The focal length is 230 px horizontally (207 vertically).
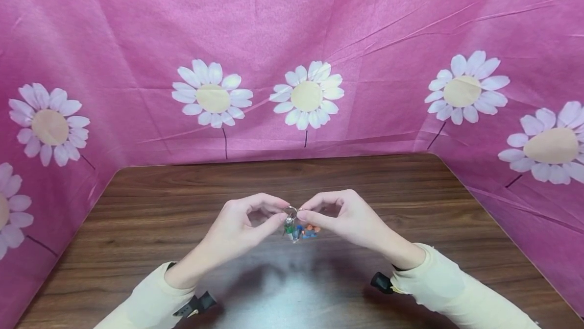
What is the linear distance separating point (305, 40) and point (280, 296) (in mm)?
556

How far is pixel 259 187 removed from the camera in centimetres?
61.6

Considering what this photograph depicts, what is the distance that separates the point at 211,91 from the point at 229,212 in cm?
34.7

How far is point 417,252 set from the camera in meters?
0.306

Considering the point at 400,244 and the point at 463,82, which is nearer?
the point at 400,244

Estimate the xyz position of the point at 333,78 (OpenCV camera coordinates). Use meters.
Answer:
(0.098, -0.225, 0.543)

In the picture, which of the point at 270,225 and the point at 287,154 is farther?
the point at 287,154

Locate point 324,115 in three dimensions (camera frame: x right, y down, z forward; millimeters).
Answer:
(84, -142, 598)

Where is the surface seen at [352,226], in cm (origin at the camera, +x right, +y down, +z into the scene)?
(8.1, 9.3, 30.5)

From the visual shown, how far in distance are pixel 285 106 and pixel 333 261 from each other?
0.421m

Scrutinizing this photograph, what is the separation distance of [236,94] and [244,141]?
0.159 meters

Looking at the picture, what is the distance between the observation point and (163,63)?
45.6 centimetres

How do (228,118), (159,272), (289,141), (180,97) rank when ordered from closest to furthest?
(159,272) → (180,97) → (228,118) → (289,141)

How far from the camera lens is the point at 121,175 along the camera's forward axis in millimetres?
634

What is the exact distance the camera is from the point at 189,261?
284mm

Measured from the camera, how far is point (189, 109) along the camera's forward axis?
53.8cm

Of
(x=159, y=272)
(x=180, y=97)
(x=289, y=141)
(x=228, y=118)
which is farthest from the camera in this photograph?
(x=289, y=141)

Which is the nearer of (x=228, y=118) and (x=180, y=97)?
(x=180, y=97)

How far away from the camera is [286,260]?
1.561 feet

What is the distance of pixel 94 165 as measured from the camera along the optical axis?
1.838ft

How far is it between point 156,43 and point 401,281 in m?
0.614

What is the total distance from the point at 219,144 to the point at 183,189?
17.1cm

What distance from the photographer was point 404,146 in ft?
2.377
